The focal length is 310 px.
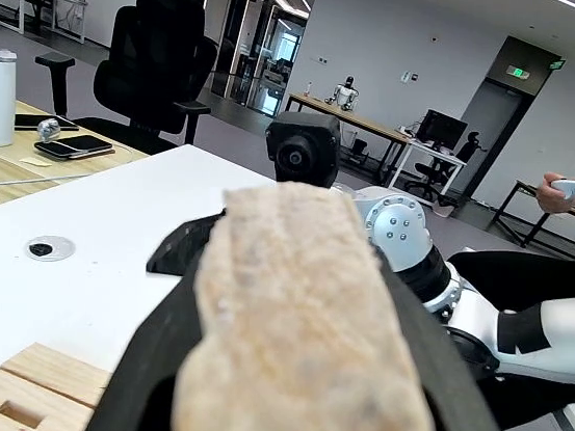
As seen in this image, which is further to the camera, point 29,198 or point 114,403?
point 29,198

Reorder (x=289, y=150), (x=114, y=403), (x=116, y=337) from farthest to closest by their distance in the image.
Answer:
(x=116, y=337), (x=289, y=150), (x=114, y=403)

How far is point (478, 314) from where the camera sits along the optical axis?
12.11 inches

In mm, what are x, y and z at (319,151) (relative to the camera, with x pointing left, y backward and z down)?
(-19, -183, -37)

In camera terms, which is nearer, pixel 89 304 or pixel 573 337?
pixel 573 337

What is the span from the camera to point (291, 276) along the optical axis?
2.70 inches

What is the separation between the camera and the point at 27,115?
0.803m

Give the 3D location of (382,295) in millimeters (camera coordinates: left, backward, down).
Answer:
(-21, -69, 18)

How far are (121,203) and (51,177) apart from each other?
14.5cm

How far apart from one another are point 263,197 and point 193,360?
0.046m

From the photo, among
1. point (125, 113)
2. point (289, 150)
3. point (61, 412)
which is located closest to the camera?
point (289, 150)

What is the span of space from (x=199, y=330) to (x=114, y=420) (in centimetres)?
1.9

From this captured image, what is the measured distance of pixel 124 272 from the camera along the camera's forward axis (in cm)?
46.1

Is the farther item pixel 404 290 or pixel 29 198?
pixel 29 198

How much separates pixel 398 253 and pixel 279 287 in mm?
226

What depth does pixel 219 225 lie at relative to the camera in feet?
0.275

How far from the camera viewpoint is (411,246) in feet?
0.883

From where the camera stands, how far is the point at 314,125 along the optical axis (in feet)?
0.590

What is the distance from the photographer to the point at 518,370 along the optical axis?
29.2 centimetres

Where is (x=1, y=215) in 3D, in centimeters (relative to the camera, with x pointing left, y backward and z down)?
(42.7, -47.5, 0.1)

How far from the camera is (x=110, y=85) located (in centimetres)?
160.4

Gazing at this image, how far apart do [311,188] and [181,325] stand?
5.0 cm

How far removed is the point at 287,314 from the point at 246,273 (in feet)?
0.044
